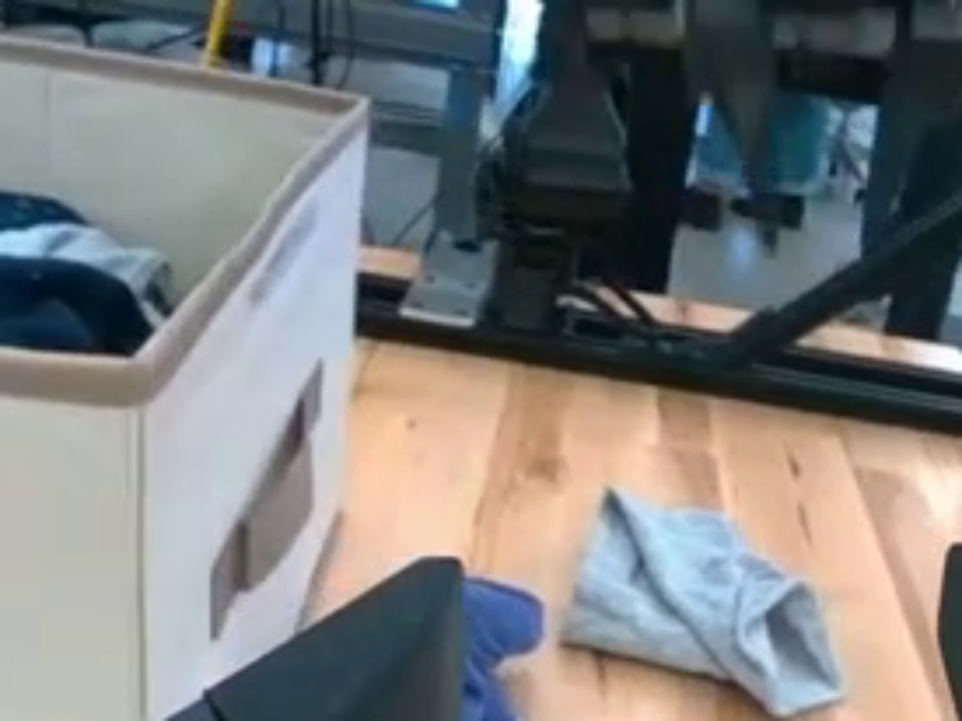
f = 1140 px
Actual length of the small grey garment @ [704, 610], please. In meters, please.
0.126 meters

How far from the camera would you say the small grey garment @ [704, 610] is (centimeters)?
51.5 centimeters

